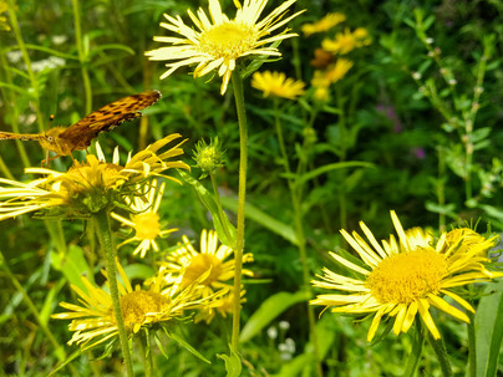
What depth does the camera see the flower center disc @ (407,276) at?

7.6 inches.

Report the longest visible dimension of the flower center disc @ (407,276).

0.7 inches.

